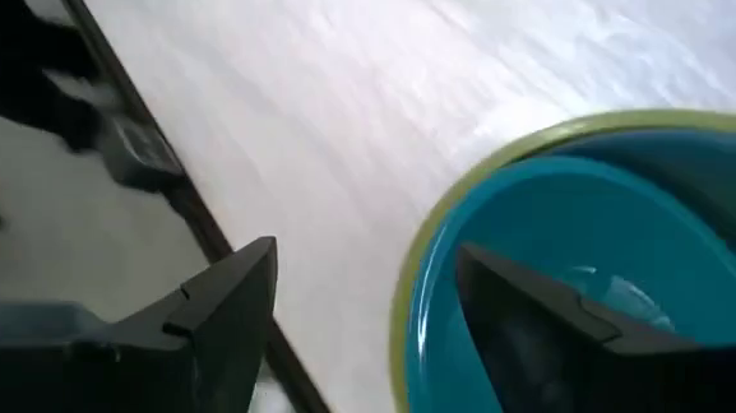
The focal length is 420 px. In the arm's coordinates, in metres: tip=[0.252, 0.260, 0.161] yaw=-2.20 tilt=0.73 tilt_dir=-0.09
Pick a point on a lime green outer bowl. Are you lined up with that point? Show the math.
Lime green outer bowl: at (612, 121)
Where the gripper would land if lowered straight down: (424, 267)
Gap right in the image ≈ 0.077 m
Gap up in the image ≈ 0.057 m
Image right, in the arm's axes = (cos(yaw), sin(yaw)) = (cos(-2.20), sin(-2.20)) = (-0.589, -0.808)
Image up, in the arm's axes = (-sin(yaw), cos(yaw)) = (0.808, -0.589)
Move = gap right × image right + gap up × image up = 0.077 × (-0.589, -0.808) + 0.057 × (0.808, -0.589) = (0.001, -0.096) m
Goal = tip + move = (0.252, 0.260) + (0.001, -0.096) = (0.253, 0.164) m
Length of the move = √(0.001² + (-0.096)²) = 0.096 m
Lined up (within 0.02 m)? 0.096 ≥ 0.02, so no
